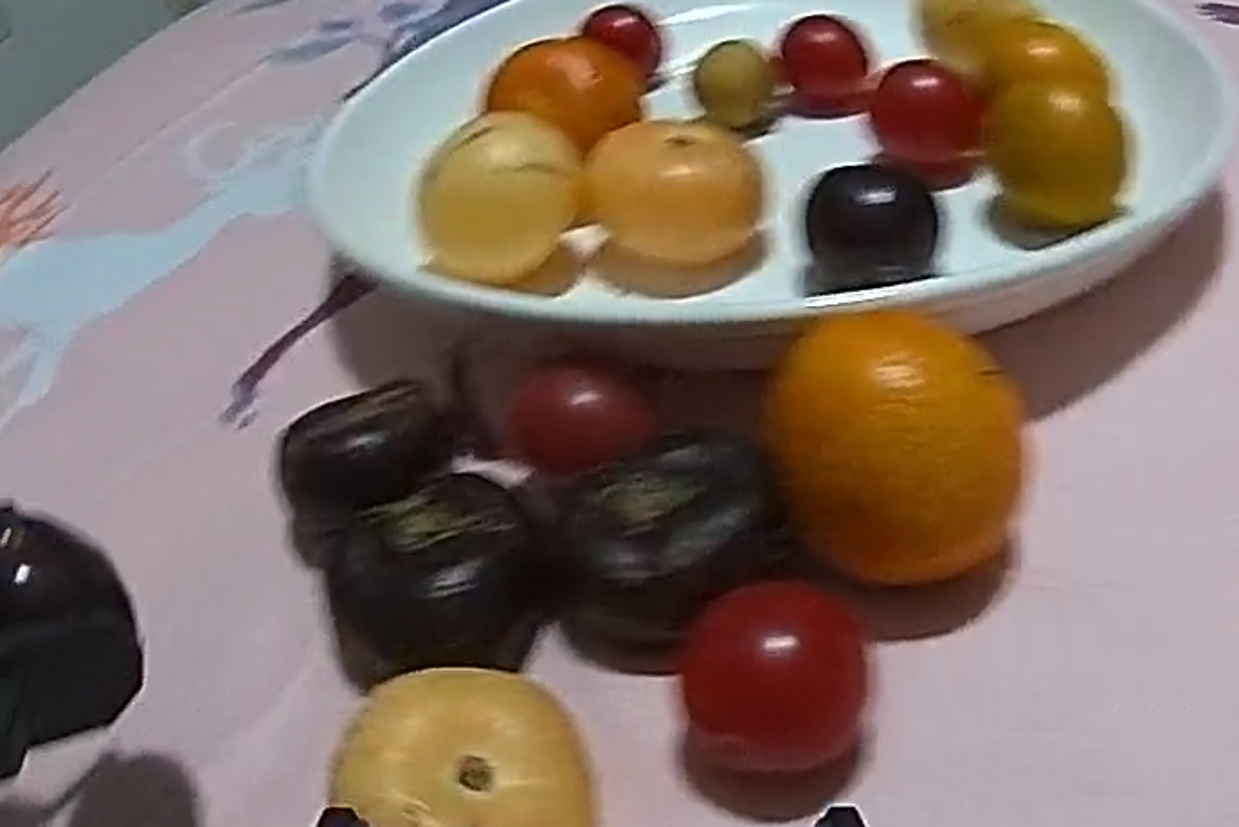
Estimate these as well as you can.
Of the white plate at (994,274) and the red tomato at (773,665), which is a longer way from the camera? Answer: The white plate.
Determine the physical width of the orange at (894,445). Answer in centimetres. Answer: 4.2 centimetres.
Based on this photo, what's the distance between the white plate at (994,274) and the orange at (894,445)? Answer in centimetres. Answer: 5.0 centimetres.
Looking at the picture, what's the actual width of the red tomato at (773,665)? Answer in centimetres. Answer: 2.7 centimetres.
